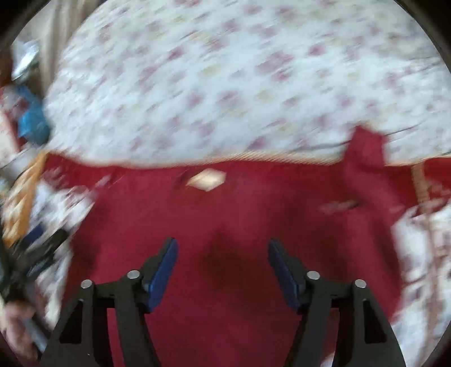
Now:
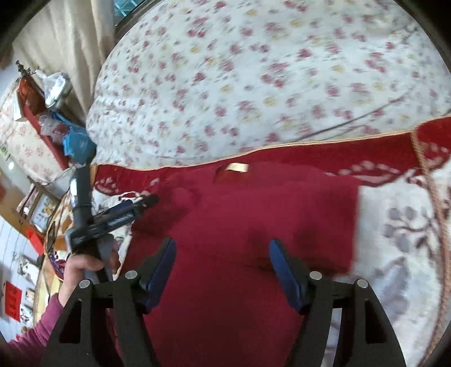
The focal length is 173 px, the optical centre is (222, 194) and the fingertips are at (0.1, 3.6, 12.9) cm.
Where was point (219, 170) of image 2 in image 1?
[181, 177]
